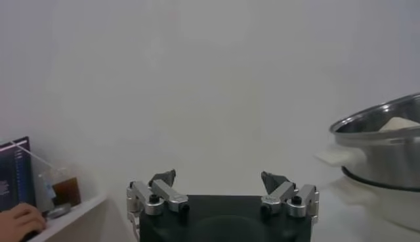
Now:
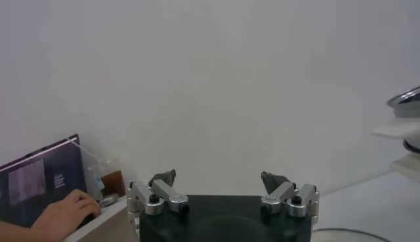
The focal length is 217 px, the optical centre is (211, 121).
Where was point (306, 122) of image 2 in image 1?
[265, 135]
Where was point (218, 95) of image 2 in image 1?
[182, 104]
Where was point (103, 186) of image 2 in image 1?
[54, 195]
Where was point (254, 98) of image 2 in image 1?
[217, 110]
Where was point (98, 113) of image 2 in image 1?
[53, 116]
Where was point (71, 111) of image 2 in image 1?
[20, 112]
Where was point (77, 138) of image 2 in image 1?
[26, 141]
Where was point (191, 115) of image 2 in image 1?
[153, 123]
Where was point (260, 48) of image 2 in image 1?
[225, 61]
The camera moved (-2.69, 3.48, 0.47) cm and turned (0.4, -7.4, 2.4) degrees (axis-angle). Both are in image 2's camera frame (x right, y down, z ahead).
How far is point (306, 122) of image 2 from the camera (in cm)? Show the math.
Same point in image 1: (265, 135)
Lens distortion: small
Without the rotation = (265, 135) rotated by (-0.4, 7.4, -2.4) degrees = (297, 134)
Parallax in y = 134 - 122 = 12 px
Pixels from centre = 134 - 121 = 13 px
Depth = (focal length * move down - pixels from centre * move ahead) / parallax = (217 * 3.48 - 13 * 0.47) / 12 = (755.16 - 6.11) / 12 = 749.05 / 12 = 62.4 cm
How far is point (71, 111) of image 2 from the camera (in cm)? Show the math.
Same point in image 1: (20, 112)
Lens distortion: small
Without the rotation = (20, 112) rotated by (-0.4, 7.4, -2.4) degrees = (65, 121)
Parallax in y = 121 - 111 = 10 px
Pixels from centre = 121 - 121 = 0 px
Depth = (focal length * move down - pixels from centre * move ahead) / parallax = (217 * 3.48 - 0 * 0.47) / 10 = (755.16 - 0) / 10 = 755.16 / 10 = 75.5 cm
